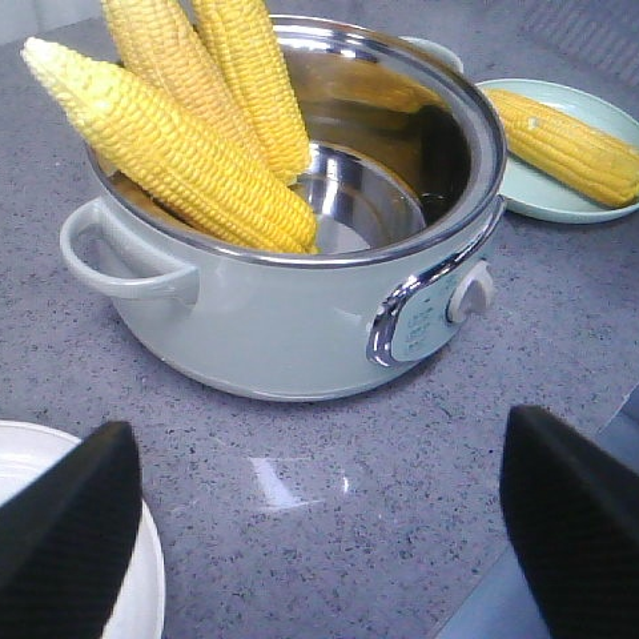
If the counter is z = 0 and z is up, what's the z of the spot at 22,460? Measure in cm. 1.6
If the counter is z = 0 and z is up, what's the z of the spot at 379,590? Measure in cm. 0.0
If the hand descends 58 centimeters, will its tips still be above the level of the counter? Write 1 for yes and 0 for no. 0
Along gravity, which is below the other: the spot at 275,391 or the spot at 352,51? spot at 275,391
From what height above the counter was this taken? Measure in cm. 35.2
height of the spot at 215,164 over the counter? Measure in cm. 14.1
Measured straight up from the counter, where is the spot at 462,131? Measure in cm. 12.7
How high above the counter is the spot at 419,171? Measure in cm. 8.0
